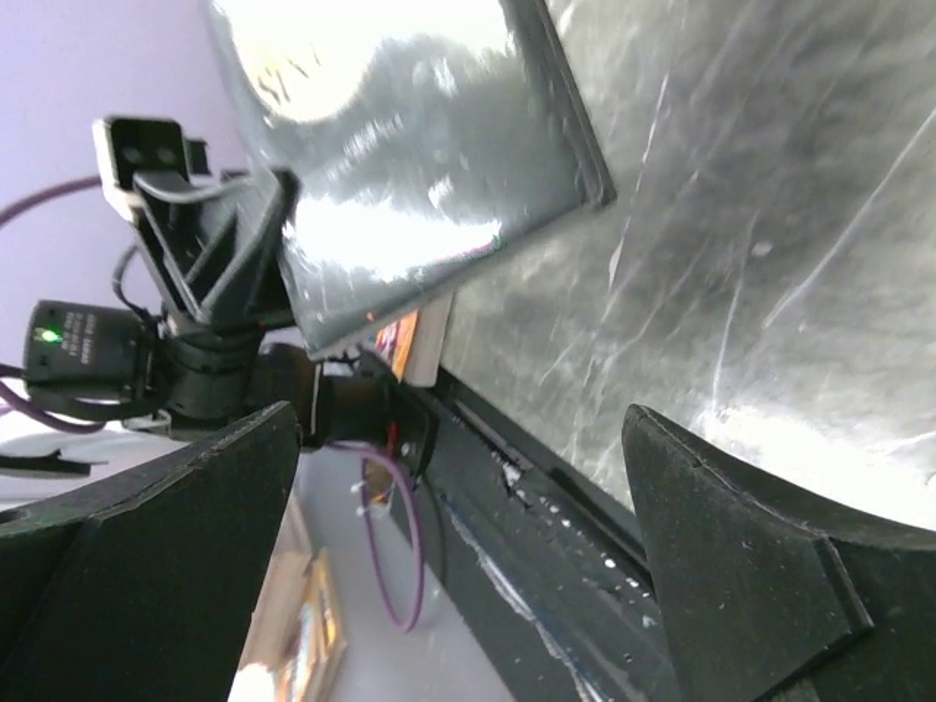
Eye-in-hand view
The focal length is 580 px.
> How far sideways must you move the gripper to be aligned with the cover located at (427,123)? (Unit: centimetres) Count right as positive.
-1.2
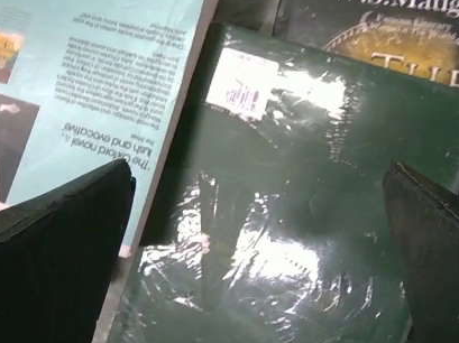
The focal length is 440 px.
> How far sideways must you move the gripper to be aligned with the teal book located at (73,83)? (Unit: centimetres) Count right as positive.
-10.5
